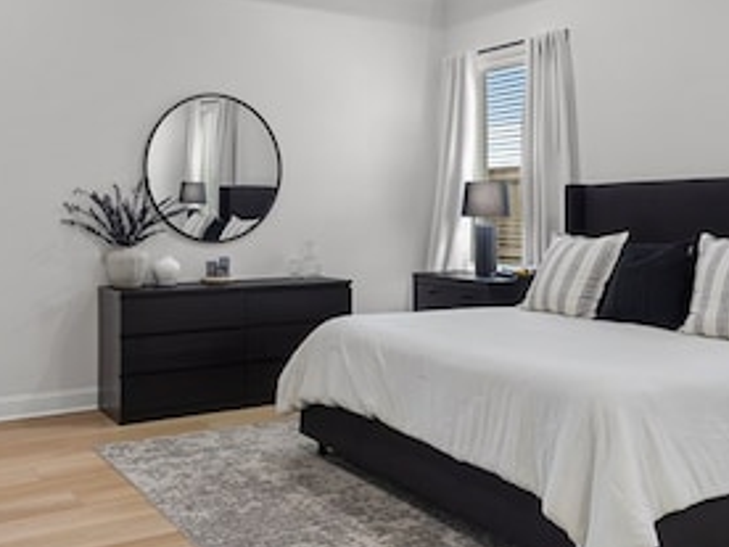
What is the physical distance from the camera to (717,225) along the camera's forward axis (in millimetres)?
4267

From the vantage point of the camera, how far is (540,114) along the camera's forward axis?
17.8 ft

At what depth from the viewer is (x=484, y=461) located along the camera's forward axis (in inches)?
114

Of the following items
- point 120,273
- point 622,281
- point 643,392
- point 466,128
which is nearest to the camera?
point 643,392

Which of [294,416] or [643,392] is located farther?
[294,416]

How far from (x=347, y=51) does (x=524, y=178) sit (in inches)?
60.9

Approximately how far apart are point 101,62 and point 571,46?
9.50 ft

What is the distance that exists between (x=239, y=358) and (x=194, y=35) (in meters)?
2.06

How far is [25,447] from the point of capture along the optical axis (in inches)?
165

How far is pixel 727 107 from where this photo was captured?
14.5 ft

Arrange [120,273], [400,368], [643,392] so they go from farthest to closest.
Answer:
[120,273] → [400,368] → [643,392]

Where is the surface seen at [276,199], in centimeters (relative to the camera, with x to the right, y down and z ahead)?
(-61, -51, 564)

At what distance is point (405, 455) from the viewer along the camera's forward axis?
11.1 ft

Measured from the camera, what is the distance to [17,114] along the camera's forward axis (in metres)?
4.65

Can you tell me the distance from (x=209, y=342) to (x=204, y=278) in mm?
513

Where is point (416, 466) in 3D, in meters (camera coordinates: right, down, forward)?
(0.19, 0.74, 3.33)

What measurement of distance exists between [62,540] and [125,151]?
2622 millimetres

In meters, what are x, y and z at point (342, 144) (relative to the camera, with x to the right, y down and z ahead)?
(-0.17, -0.93, 5.93)

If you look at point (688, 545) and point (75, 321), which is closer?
point (688, 545)

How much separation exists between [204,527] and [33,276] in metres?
2.25

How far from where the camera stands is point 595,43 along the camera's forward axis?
5.09 metres

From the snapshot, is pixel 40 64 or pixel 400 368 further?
pixel 40 64

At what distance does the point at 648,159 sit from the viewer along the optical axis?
4.82 m
